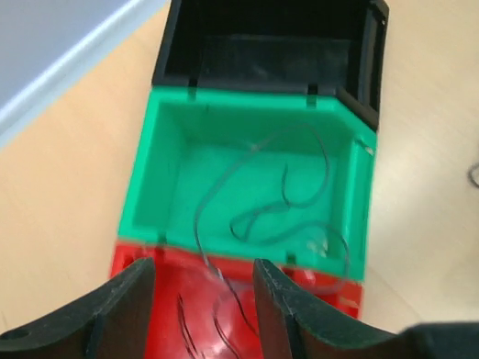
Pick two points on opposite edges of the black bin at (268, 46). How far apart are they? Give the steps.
Physical size ≈ 18.2 cm
Edges: (167, 22), (382, 65)
Apparent size = √((382 − 167)² + (65 − 22)²) = 219 px
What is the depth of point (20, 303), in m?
0.345
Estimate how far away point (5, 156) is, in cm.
38.7
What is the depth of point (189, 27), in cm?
31.8
